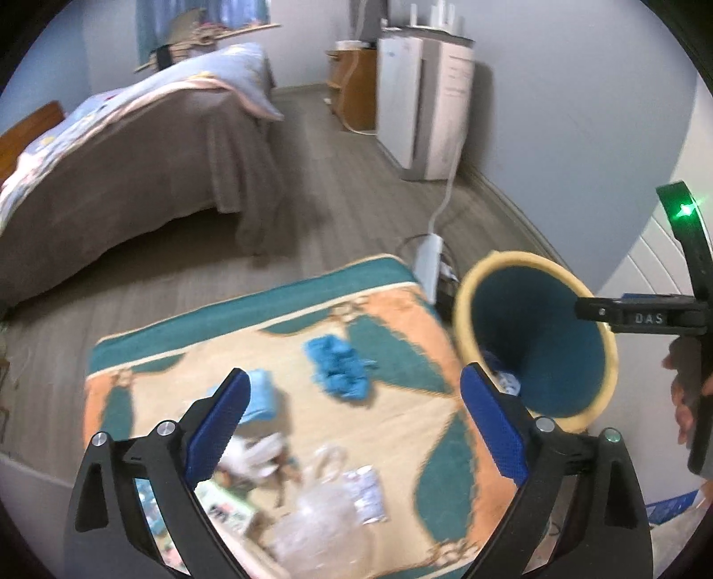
Operator: ok so the patterned rug at (401,321) and the bin at (534,348), which one is further away from the camera in this shot
Robot: The bin.
Operator: ok so the surface at (380,167) and the surface at (383,416), which one is further away from the camera in this shot
Robot: The surface at (380,167).
Operator: ok so the surface at (265,442) and the surface at (176,367), which one is further away from the camera in this shot
Robot: The surface at (176,367).
Operator: ok so the surface at (456,429) and the surface at (147,192), which one is further away from the camera in this shot
Robot: The surface at (147,192).
Operator: What's the camera's distance to the surface at (336,393) in mm?
Robot: 270 mm.
